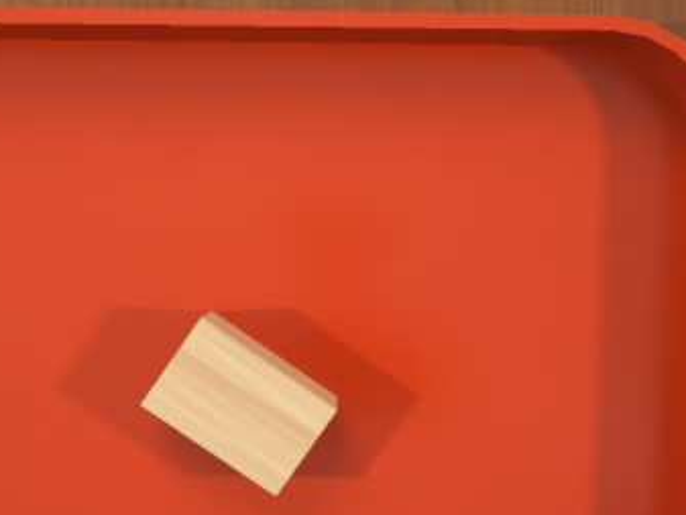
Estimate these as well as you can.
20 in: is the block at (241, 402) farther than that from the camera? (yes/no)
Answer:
no
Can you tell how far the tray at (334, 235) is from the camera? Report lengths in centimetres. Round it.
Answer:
24 cm
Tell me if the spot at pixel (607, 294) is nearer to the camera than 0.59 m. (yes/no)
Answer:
yes
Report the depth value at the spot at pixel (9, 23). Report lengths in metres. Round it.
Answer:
0.22 m
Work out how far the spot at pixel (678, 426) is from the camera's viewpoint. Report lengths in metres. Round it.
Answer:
0.24 m
